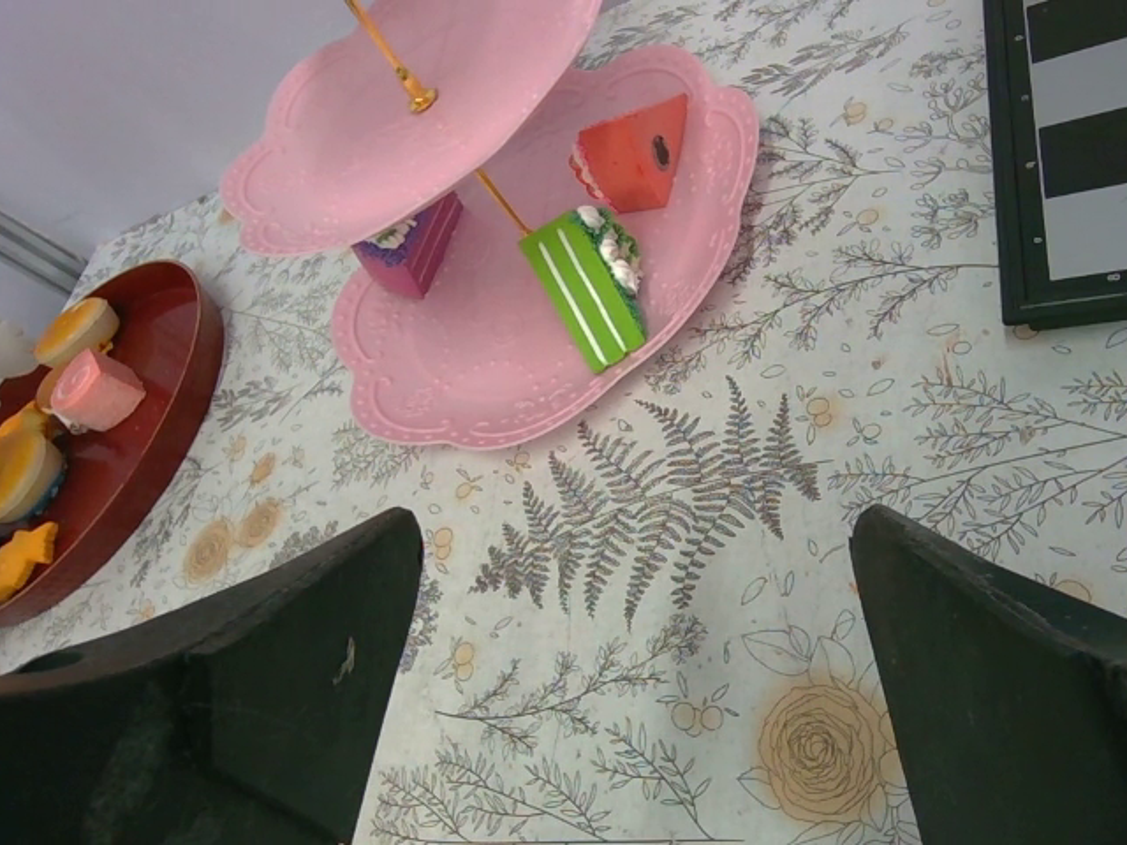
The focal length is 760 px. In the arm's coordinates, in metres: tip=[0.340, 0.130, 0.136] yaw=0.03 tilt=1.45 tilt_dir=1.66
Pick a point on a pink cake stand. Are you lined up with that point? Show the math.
Pink cake stand: at (474, 377)
Going straight down, the gripper lands at: (826, 677)
Offset right in the image ≈ -0.160 m
Offset up in the image ≈ 0.170 m
Image right, in the arm's axes = (cos(yaw), sin(yaw)) = (cos(0.03), sin(0.03)) = (1.000, 0.030)
Image up, in the arm's axes = (-sin(yaw), cos(yaw)) = (-0.030, 1.000)
Move = offset right · image right + offset up · image up = -0.160 · (1.000, 0.030) + 0.170 · (-0.030, 1.000) = (-0.165, 0.165) m
Target = tip + move = (0.340, 0.130) + (-0.165, 0.165) = (0.175, 0.295) m
Length of the move = √((-0.165)² + 0.165²) = 0.233 m
Lined up (within 0.02 m)? 0.233 ≥ 0.02, so no
